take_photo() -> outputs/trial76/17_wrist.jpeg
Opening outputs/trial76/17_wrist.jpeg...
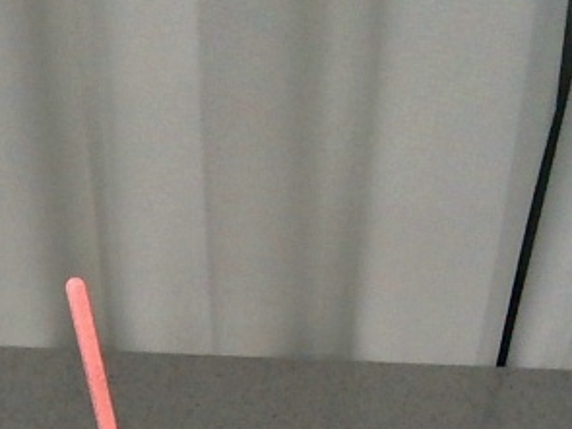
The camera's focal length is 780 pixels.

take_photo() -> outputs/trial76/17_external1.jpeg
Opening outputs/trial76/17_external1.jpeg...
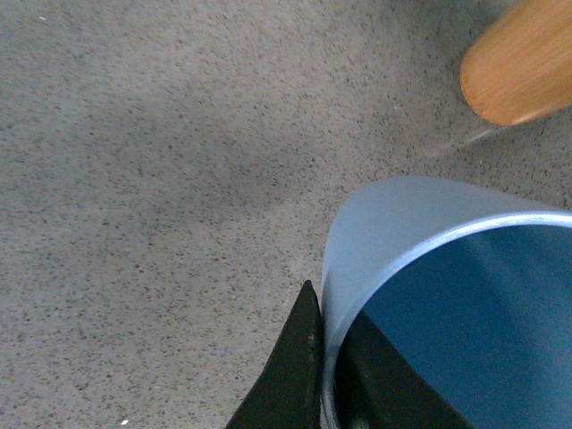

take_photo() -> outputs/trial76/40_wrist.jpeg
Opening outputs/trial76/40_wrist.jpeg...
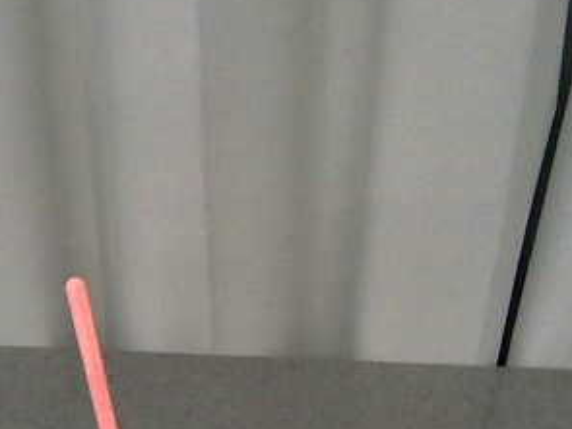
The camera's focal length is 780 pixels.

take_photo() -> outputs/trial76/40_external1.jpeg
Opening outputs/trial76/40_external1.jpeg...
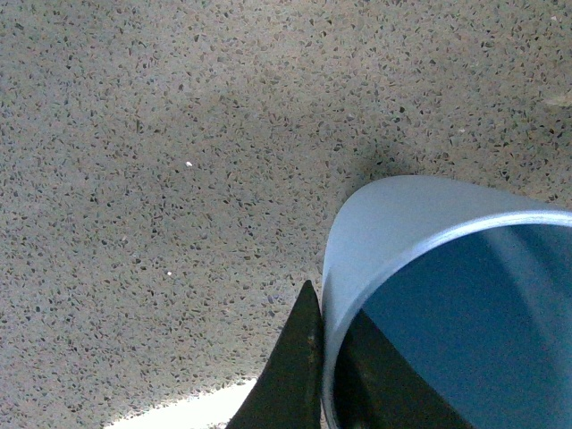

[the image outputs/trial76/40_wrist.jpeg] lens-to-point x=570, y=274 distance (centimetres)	60.6
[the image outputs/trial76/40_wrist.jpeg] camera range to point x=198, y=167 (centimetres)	56.2
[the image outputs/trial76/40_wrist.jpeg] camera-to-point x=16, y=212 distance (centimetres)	57.9
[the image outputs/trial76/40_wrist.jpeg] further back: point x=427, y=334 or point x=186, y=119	point x=427, y=334
